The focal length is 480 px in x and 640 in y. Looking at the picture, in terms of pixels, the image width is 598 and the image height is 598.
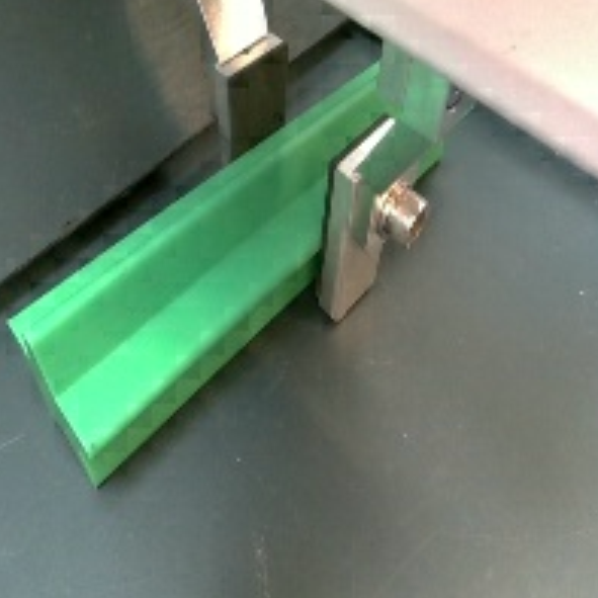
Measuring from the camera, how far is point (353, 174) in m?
0.122

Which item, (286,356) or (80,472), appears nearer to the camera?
(80,472)

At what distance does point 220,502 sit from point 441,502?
5.3cm

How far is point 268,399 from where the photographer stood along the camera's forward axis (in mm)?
124

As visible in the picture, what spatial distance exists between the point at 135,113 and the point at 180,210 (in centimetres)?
4.1

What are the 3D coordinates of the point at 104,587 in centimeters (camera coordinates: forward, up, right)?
(9.5, -4.6, -4.1)

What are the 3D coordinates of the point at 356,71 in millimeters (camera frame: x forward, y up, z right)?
(213, 74, 25)

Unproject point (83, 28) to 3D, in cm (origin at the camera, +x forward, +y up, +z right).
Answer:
(14.0, 6.1, -6.4)

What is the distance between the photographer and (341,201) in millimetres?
125

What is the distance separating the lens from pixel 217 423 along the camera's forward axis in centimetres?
11.8

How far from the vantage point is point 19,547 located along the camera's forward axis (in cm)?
9.7

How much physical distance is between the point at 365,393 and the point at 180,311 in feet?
0.172

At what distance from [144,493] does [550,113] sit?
0.096 meters

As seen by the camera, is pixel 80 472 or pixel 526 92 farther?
pixel 80 472

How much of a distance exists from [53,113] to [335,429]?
0.104 metres

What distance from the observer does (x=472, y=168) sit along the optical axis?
0.612 feet

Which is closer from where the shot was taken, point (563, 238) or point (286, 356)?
point (286, 356)

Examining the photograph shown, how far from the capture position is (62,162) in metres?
0.135

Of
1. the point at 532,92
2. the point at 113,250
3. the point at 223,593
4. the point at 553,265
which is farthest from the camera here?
the point at 553,265

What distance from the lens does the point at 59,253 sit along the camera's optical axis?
0.140 meters

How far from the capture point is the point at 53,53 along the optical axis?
0.134 m

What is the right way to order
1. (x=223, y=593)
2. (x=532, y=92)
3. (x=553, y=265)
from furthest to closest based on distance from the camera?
(x=553, y=265), (x=223, y=593), (x=532, y=92)

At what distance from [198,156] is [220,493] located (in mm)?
96
